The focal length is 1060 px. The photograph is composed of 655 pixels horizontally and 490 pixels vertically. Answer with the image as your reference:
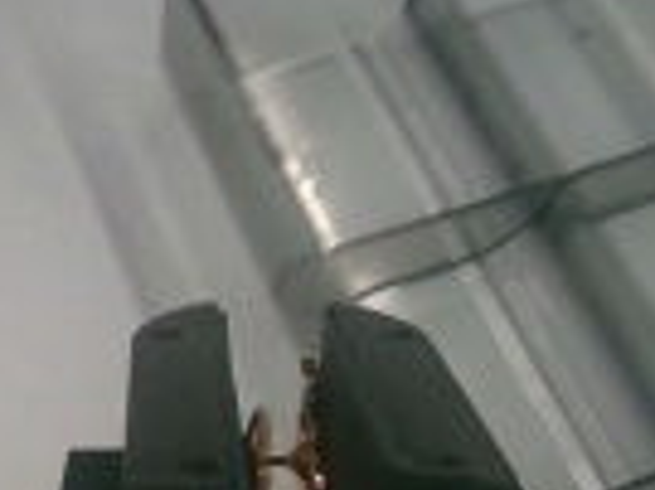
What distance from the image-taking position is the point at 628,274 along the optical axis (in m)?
0.236

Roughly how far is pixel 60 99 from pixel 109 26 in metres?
0.024

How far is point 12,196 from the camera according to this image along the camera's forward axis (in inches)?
8.50

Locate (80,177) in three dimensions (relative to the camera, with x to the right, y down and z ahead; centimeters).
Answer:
(-5.3, -1.5, 22.2)

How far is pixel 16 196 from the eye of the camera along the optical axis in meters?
0.216

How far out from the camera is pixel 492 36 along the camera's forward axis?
0.863 ft

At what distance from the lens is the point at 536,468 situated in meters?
0.209

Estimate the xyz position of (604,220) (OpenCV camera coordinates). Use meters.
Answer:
(0.058, -0.005, 0.241)

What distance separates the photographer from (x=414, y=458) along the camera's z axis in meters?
0.075

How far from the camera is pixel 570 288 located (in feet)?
0.757

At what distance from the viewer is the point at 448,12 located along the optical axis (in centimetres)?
25.9

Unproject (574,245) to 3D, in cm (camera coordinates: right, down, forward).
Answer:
(5.1, 0.0, 23.6)

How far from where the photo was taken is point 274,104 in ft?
0.789
